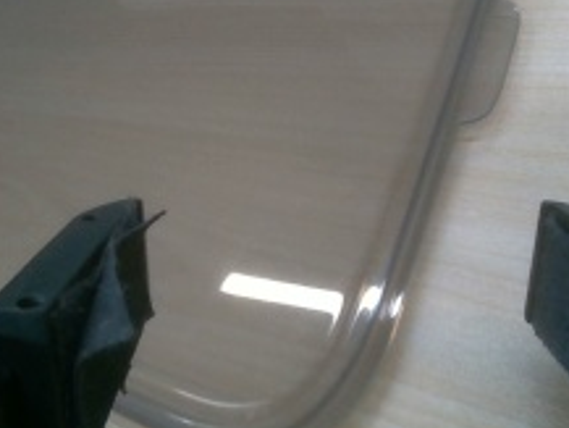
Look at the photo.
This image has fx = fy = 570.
Where in the image do you see the lid, and how far from the camera (in centimetres)?
=> 187,103, 20.7 centimetres
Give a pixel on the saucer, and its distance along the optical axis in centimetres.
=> Not in the image.
please estimate depth for the point at 352,98
=> 17.6 centimetres.
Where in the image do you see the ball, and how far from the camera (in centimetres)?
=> Ball not found.
